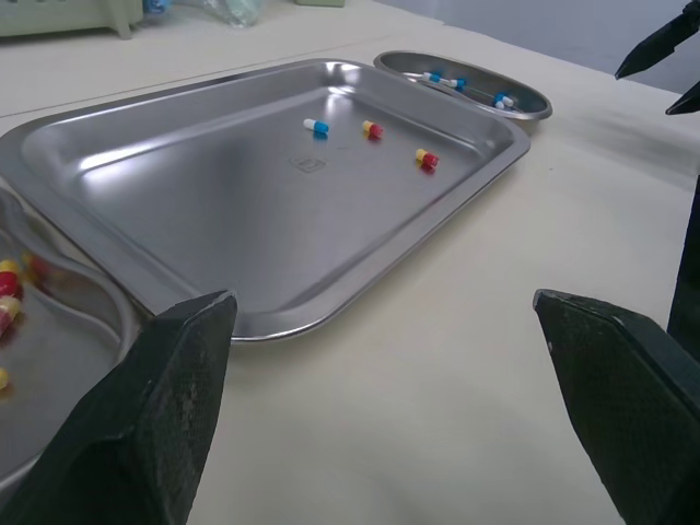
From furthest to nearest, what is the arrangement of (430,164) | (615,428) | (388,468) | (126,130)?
1. (430,164)
2. (126,130)
3. (388,468)
4. (615,428)

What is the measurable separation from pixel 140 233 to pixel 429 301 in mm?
141

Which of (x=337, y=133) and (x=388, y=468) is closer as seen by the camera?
(x=388, y=468)

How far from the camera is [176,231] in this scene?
0.211 m

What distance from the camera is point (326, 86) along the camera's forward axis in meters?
0.387

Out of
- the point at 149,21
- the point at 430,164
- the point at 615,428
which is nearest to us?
the point at 615,428

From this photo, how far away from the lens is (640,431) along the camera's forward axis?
2.62 inches

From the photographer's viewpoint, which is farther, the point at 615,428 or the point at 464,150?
the point at 464,150

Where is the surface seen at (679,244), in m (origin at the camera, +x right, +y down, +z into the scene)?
(0.215, -0.012, 0.281)

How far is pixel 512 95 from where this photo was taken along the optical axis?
431 millimetres

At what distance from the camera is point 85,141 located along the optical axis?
0.797ft

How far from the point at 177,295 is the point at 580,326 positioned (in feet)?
0.417

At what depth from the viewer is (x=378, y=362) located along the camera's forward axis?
0.168 metres

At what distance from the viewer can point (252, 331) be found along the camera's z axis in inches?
5.72

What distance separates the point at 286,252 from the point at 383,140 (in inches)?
6.24

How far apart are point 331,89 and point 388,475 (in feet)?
1.115

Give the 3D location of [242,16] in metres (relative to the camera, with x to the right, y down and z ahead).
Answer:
(-0.132, -0.293, 0.509)

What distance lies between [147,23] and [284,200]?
376mm

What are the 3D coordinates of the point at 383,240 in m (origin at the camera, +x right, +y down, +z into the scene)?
(0.016, -0.012, 0.233)

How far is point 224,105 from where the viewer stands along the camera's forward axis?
31.2 cm

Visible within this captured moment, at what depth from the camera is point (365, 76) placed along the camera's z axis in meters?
0.389

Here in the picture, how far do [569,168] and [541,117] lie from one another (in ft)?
0.189

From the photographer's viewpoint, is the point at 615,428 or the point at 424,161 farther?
the point at 424,161
